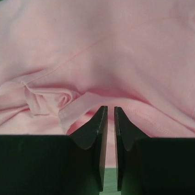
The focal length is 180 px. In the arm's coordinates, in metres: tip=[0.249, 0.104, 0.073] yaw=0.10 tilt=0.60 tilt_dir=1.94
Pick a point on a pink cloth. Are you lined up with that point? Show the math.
Pink cloth: pixel (126, 35)
Going straight down, the gripper lands at: (120, 91)
Offset right in the image ~ 0.005 m
Offset up in the image ~ 0.062 m
Image right, in the arm's axes = (cos(yaw), sin(yaw)) = (cos(0.10), sin(0.10)) = (0.995, 0.100)
Image up, in the arm's axes = (-sin(yaw), cos(yaw)) = (-0.100, 0.995)
Move = offset right * image right + offset up * image up = 0.005 * (0.995, 0.100) + 0.062 * (-0.100, 0.995) = (-0.001, 0.062) m
Target = tip + move = (0.249, 0.104) + (-0.001, 0.062) = (0.248, 0.166) m
Length of the move = sqrt((-0.001)**2 + 0.062**2) = 0.062 m
Lined up (within 0.02 m)? 0.062 >= 0.02, so no
